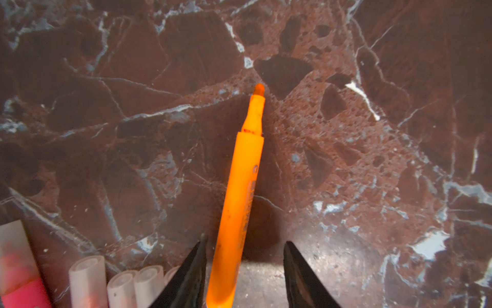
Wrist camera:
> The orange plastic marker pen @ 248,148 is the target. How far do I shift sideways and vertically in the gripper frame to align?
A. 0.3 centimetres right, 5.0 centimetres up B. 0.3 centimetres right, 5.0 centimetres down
A
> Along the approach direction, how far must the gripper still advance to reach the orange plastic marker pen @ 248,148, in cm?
1.9 centimetres
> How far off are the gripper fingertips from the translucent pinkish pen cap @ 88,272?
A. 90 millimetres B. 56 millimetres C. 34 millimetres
A
